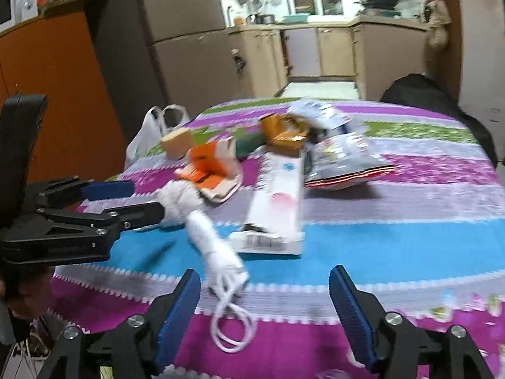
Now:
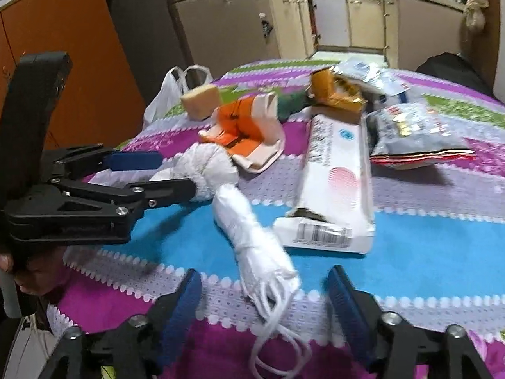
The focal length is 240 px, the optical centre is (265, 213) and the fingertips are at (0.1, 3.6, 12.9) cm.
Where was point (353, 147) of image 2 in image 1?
[293, 176]
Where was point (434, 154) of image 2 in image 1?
[358, 174]
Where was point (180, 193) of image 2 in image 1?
[150, 215]
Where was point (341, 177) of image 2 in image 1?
[280, 200]
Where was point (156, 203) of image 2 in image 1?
[130, 224]
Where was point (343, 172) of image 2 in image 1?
[282, 196]
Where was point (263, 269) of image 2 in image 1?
[219, 266]
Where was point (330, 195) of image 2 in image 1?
[270, 213]
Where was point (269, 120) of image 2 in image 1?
[229, 159]
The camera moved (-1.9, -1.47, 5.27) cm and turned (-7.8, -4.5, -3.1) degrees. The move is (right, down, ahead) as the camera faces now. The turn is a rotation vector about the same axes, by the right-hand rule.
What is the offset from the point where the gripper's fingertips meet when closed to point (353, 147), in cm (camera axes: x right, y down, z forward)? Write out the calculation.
Match in image 1: (293, 176)
Lens distortion: too large to triangulate
Depth ≈ 16.9 cm
Right of the camera ≈ 6.7 cm
Down from the camera ≈ -5.0 cm
Offset = (right, down, depth) - fingertips = (6.7, -5.0, 16.9) - (0.1, 3.6, 12.9) = (6.6, -8.6, 4.0) cm
If I closed now, would that point be between the fingertips? no
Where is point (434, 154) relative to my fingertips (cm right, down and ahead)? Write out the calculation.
Match in image 1: (358, 174)
Lens distortion: too large to triangulate
Depth ≈ 13.8 cm
Right of the camera ≈ 12.2 cm
Down from the camera ≈ -4.3 cm
Offset = (right, down, depth) - fingertips = (12.2, -4.3, 13.8) - (0.1, 3.6, 12.9) = (12.1, -7.9, 0.9) cm
If I closed now, would that point be between the fingertips? no
